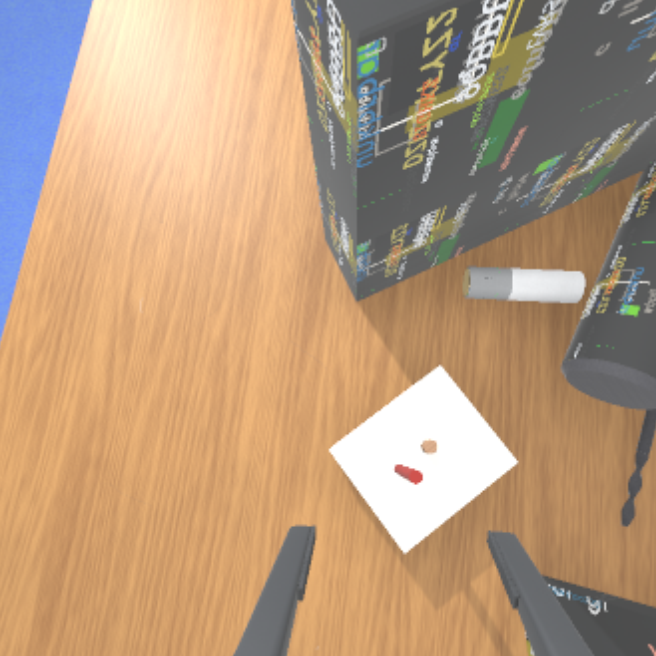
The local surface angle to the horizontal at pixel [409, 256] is 90°.
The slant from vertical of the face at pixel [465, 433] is 90°.
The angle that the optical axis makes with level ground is 74°.
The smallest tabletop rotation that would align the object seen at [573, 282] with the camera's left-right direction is 4°.
